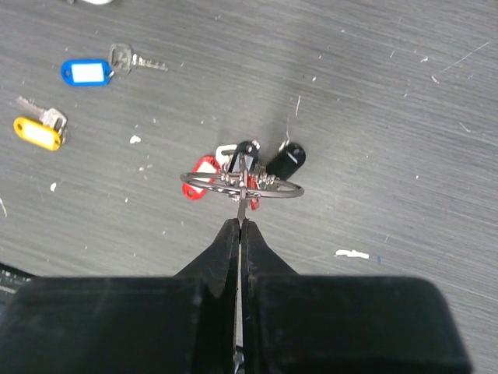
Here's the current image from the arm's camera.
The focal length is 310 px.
Query: Does the blue-tagged key at [80, 73] surpass 10 mm in width? Format: JSON
Result: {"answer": true}
Query: i need the depth for the red-tagged key at [206, 165]
Report lengths in mm. Format: JSON
Result: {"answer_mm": 279}
Query: How far off is the blue-tagged key at [80, 73] from whoever took this picture, in mm? Format: JSON
Result: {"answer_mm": 269}
